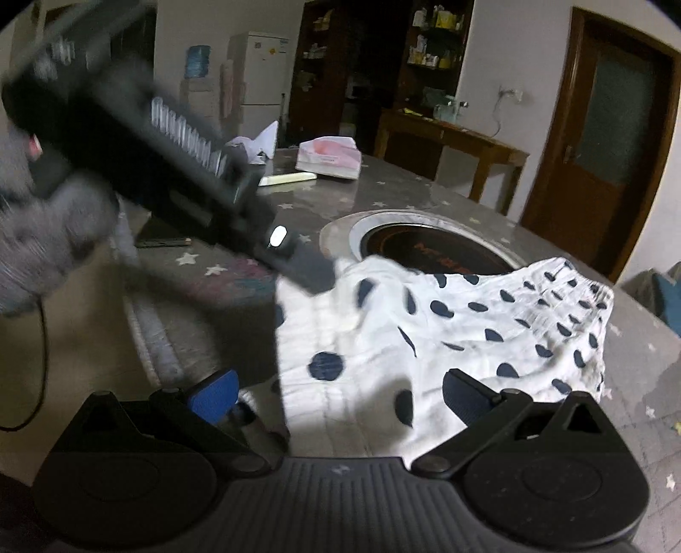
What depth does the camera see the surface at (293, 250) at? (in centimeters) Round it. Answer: About 13 centimeters.
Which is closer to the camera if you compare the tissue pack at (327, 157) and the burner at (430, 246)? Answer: The burner.
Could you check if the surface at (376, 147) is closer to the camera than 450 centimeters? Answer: Yep.
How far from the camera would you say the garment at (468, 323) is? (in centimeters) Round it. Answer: About 27 centimeters.
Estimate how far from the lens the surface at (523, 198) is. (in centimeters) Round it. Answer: About 195 centimeters.
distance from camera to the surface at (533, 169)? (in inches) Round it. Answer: About 71 inches.
